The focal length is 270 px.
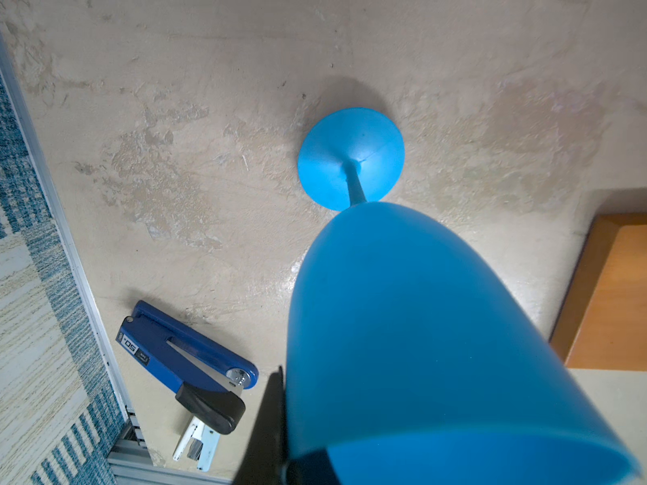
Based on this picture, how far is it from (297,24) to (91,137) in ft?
0.613

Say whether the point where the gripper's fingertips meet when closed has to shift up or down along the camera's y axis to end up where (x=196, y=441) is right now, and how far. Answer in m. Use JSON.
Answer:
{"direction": "down", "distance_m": 0.187}

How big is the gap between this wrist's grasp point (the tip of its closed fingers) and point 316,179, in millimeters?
143

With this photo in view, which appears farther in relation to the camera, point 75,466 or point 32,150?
point 75,466

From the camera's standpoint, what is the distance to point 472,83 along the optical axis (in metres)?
0.191

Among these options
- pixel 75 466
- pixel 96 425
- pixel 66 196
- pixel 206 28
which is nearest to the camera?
pixel 206 28

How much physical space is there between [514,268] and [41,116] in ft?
1.349

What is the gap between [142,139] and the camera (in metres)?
0.204

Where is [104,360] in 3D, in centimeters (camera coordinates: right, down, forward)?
(-33.7, 17.0, 38.0)

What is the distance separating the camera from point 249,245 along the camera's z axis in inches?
9.51

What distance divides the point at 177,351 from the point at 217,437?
0.420 feet

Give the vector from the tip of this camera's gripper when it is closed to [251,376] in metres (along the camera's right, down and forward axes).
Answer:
(-0.068, 0.090, 0.203)

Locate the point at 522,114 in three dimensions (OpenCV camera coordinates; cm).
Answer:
(13.1, -8.0, 19.9)

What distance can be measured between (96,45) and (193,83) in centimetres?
7.7

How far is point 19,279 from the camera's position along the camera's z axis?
0.254m

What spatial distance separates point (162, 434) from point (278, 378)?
0.406m

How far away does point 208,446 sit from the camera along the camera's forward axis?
0.322 meters

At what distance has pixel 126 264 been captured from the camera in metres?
0.252

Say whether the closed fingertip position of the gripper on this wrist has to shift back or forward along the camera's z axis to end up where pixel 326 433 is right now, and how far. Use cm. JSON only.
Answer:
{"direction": "back", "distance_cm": 3.8}

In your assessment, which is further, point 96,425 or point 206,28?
point 96,425

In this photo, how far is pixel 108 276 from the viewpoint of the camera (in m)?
0.258

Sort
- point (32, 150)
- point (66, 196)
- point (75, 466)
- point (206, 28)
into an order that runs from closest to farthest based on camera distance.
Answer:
point (206, 28)
point (66, 196)
point (32, 150)
point (75, 466)

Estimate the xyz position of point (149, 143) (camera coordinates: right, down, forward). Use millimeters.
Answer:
(-144, -76, 205)

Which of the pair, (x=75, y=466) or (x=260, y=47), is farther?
(x=75, y=466)

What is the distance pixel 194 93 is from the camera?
190mm

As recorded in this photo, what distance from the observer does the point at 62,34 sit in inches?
6.82

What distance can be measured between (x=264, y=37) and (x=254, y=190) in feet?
0.333
